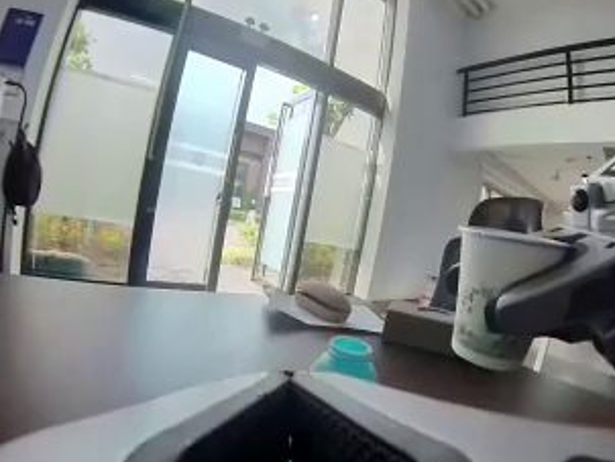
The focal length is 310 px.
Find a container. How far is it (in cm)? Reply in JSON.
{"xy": [343, 357], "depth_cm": 16.7}
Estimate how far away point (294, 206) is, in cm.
325.7
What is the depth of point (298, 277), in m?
3.311
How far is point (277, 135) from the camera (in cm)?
340.5
